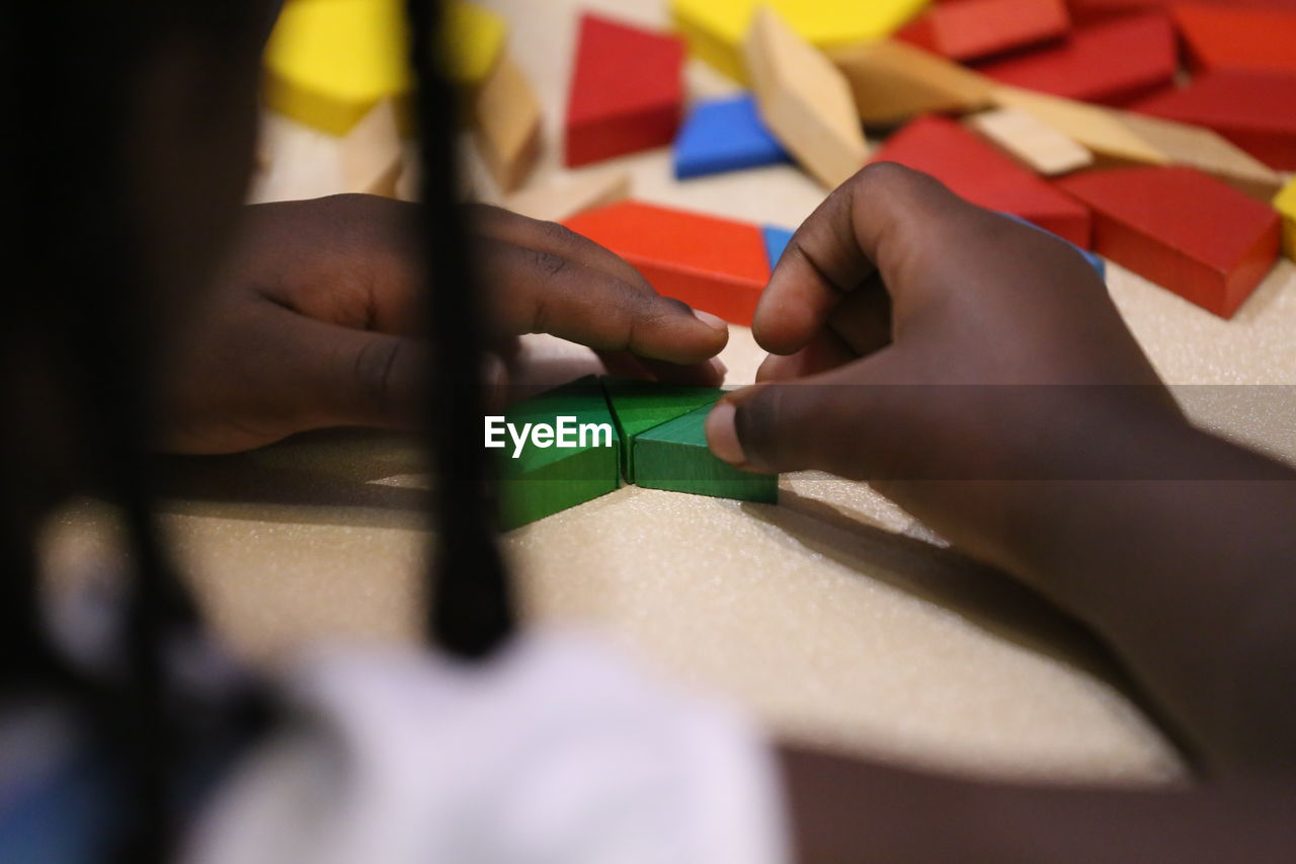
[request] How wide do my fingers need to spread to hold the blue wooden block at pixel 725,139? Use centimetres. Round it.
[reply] approximately 2 cm
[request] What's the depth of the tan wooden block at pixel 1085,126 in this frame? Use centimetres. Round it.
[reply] approximately 36 cm
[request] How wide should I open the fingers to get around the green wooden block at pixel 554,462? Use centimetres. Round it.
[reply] approximately 2 cm
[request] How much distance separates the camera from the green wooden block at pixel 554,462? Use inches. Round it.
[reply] approximately 11 in
